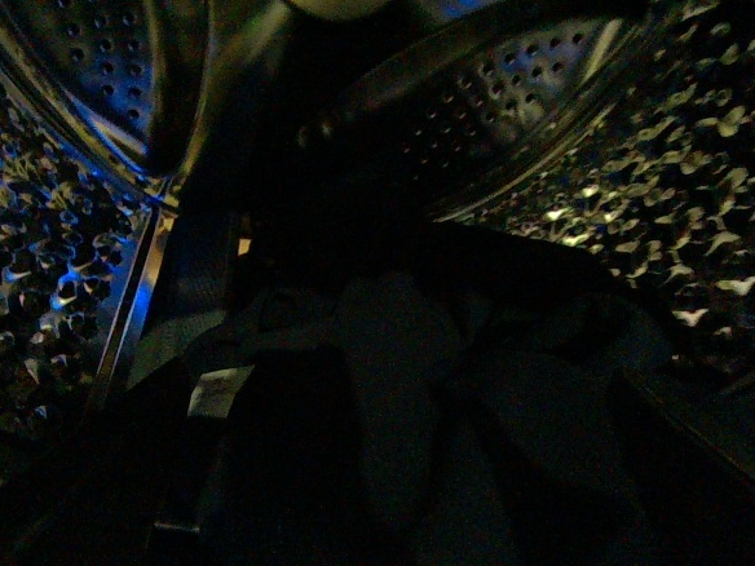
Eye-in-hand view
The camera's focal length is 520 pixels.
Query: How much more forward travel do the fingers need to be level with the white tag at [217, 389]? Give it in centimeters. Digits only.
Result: 8.9
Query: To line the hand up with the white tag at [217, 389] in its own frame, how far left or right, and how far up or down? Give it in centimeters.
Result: 6.4 left, then 8.2 down
